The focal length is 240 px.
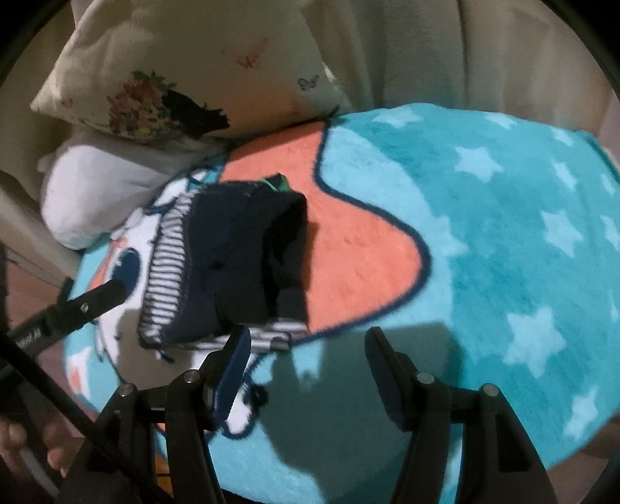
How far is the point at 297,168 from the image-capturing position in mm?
230

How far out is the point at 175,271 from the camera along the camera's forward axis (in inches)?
6.79

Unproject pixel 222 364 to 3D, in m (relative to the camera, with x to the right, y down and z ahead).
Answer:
(-0.033, 0.038, 0.084)

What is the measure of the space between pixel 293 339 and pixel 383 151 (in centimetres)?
19.1

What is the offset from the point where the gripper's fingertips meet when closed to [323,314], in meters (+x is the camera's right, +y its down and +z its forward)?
(0.012, -0.003, 0.038)

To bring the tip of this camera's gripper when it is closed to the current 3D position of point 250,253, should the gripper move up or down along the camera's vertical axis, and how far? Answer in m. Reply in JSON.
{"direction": "up", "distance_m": 0.045}

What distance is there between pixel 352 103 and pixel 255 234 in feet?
0.780

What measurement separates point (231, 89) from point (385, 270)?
0.736 ft

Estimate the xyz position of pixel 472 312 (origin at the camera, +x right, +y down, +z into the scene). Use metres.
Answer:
(0.114, 0.031, 0.132)

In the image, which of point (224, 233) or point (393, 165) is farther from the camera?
point (393, 165)

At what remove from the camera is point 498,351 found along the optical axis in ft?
0.366

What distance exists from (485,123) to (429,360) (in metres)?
0.274

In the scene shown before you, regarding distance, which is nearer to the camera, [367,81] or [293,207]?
[293,207]

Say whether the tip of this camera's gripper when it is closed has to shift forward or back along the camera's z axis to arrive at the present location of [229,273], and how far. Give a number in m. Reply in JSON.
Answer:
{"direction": "forward", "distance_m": 0.022}

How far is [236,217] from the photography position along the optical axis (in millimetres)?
161

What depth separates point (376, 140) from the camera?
0.214 meters

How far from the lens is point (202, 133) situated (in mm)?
248

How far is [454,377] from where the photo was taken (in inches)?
4.66

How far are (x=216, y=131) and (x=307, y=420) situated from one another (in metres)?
0.318

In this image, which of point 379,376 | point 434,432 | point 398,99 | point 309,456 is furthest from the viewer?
point 398,99

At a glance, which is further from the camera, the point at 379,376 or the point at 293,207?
the point at 293,207

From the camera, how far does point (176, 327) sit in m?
0.143

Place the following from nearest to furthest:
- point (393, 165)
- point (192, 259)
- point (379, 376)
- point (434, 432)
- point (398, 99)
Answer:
point (434, 432)
point (379, 376)
point (192, 259)
point (393, 165)
point (398, 99)

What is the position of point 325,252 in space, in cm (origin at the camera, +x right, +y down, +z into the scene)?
(1.6, -1.2, 18.6)

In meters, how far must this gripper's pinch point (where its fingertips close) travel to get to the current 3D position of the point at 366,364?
0.050

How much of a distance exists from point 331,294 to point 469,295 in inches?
4.01

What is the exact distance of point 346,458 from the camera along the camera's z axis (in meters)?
0.119
